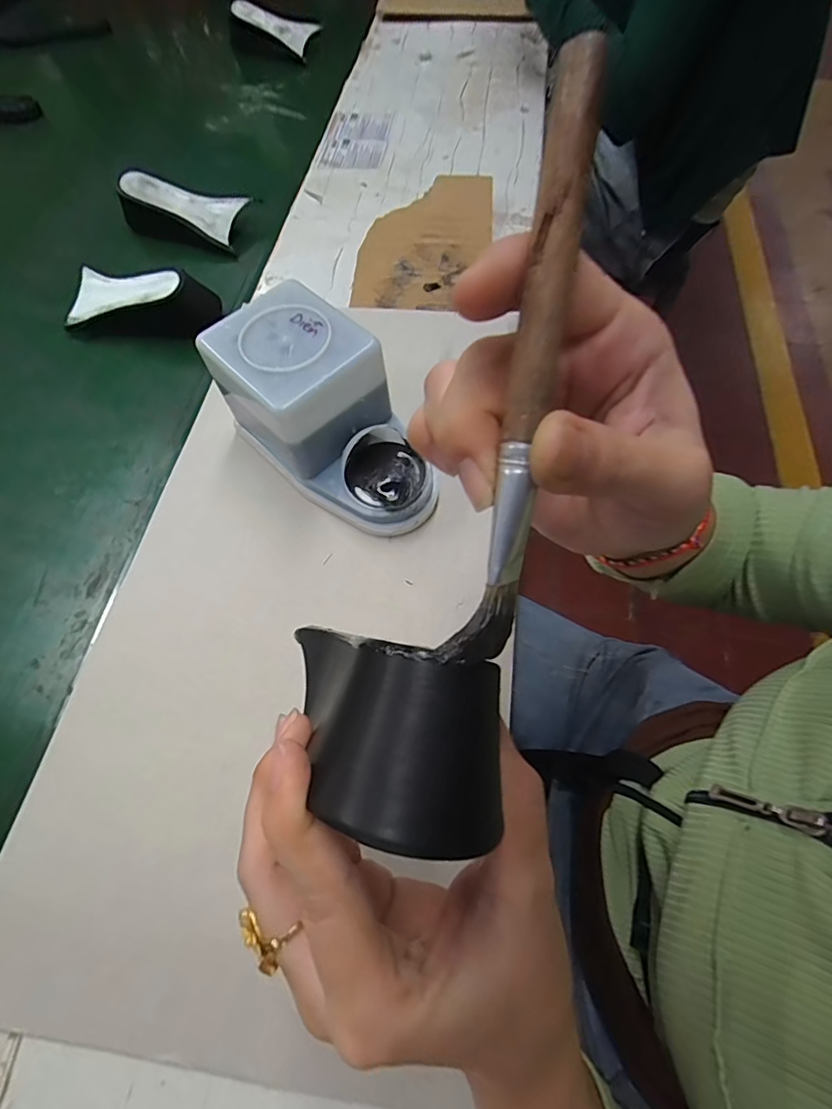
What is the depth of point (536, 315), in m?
0.114
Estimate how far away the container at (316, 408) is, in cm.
38.0
